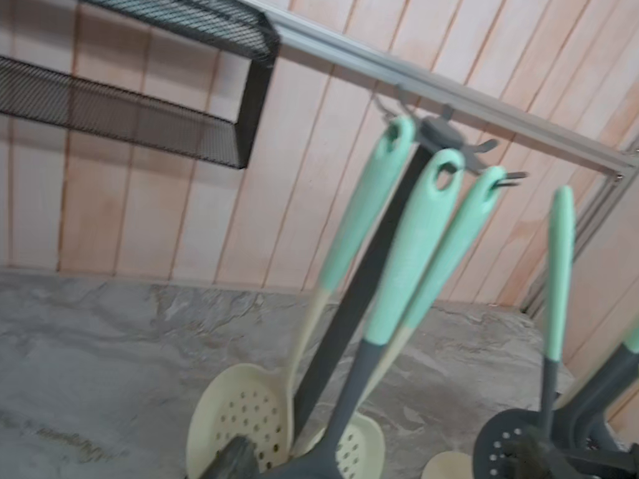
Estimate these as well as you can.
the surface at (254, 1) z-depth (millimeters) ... 463
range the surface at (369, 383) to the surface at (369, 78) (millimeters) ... 420
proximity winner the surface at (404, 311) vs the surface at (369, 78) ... surface at (404, 311)
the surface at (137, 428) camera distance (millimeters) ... 480
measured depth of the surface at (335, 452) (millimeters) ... 293
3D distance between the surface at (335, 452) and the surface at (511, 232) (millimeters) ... 644
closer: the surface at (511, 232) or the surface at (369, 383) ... surface at (369, 383)
